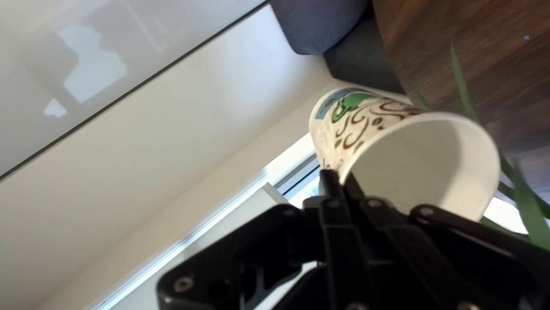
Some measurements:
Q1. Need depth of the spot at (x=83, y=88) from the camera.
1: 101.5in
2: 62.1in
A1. 2

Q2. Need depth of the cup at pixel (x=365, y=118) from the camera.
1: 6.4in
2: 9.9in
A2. 1

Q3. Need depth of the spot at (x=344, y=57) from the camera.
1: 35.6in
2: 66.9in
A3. 2

